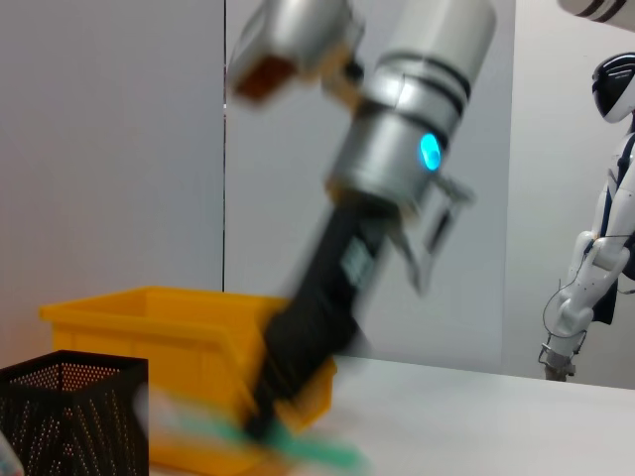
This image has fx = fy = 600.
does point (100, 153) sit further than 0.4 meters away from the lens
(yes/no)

yes

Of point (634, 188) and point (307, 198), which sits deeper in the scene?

point (634, 188)

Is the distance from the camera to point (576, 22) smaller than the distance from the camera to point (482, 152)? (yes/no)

no

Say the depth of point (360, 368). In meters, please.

around 0.789 meters

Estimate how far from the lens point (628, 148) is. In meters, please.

around 1.822 meters

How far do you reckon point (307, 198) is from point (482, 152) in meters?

around 0.246 meters

